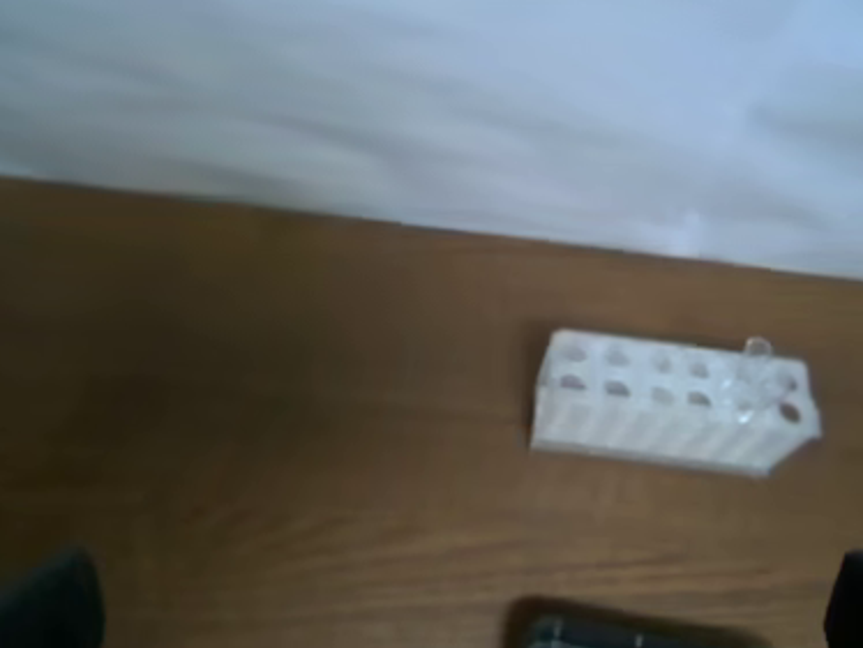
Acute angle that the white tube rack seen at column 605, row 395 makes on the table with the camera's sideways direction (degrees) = 9
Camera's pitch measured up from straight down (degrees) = 29
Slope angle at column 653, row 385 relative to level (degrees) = 11
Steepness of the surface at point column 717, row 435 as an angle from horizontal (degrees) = 87
